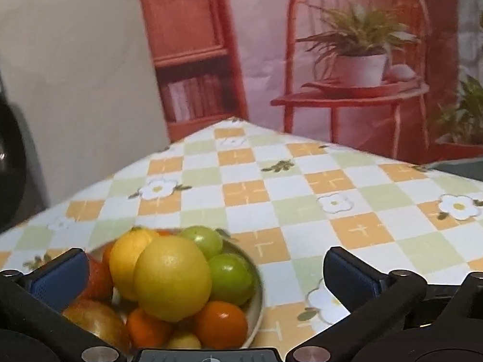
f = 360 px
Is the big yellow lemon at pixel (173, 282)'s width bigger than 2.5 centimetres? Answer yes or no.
yes
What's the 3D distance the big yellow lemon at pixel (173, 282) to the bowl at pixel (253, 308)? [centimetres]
7.3 centimetres
